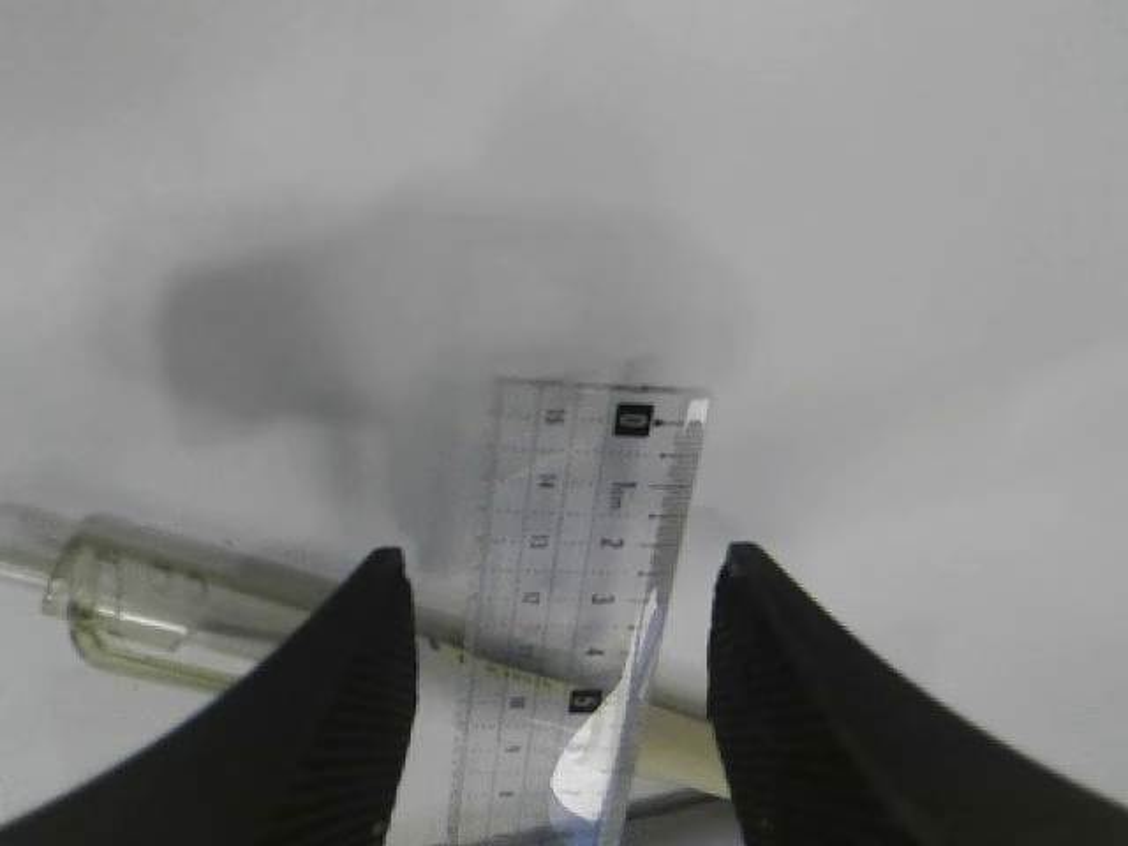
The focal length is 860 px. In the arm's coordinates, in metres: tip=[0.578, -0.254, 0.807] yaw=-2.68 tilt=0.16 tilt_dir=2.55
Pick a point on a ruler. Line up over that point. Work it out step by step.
Ruler: at (593, 462)
Spot straight below the gripper: (554, 537)
Error right in the picture ≈ 0.006 m
Error up in the picture ≈ 0.012 m
Picture right, in the arm's axes = (cos(yaw), sin(yaw)) = (cos(-2.68), sin(-2.68)) = (-0.895, -0.445)
Picture up, in the arm's axes = (-sin(yaw), cos(yaw)) = (0.445, -0.895)
Move = error right × picture right + error up × picture up = 0.006 × (-0.895, -0.445) + 0.012 × (0.445, -0.895) = (0.000, -0.013) m
Target = tip + move = (0.578, -0.254) + (0.000, -0.013) = (0.578, -0.267) m
Length of the move = √(0.000² + (-0.013)²) = 0.013 m
Already lined up (within 0.02 m)? 0.013 < 0.02, so yes
